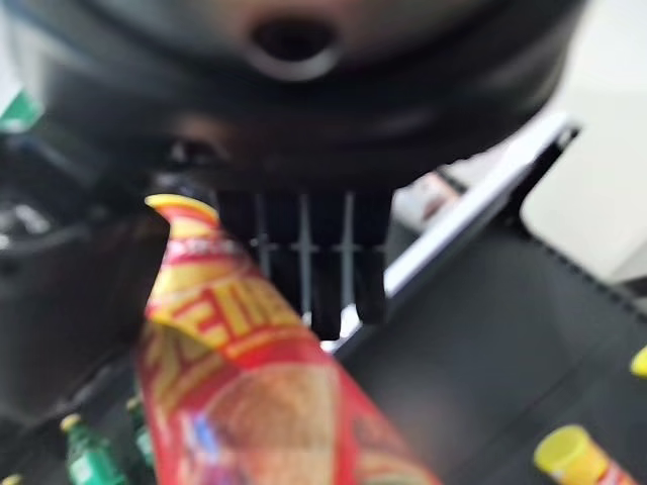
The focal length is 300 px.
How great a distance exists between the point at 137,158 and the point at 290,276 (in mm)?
58

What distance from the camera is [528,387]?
472 mm

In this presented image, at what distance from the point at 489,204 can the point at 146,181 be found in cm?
34.0

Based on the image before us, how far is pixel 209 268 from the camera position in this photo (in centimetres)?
8.8

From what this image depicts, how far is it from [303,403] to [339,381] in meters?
0.013

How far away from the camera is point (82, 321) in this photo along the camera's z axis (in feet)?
0.218

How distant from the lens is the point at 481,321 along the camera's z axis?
503mm

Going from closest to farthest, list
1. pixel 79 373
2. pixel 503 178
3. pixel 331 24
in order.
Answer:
1. pixel 331 24
2. pixel 79 373
3. pixel 503 178

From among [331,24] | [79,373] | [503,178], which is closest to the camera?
[331,24]

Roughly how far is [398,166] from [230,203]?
0.178 ft

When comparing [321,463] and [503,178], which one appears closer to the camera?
[321,463]

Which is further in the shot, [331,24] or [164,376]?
[164,376]

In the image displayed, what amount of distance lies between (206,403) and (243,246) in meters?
0.049

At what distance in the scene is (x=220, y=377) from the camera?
6.8 centimetres

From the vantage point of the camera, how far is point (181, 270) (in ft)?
0.288

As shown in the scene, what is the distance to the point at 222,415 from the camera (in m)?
0.065

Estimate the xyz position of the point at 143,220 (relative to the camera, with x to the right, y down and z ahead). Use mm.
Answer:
(-39, -7, 66)

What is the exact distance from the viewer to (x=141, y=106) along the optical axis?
52 millimetres

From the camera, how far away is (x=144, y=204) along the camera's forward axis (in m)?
0.064

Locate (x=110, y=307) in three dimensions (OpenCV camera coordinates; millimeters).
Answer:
(-48, 13, 70)

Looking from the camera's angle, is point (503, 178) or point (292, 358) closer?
point (292, 358)

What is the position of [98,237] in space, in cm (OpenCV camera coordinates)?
(-4.4, -0.3, 6.0)

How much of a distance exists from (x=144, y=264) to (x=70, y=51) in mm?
42
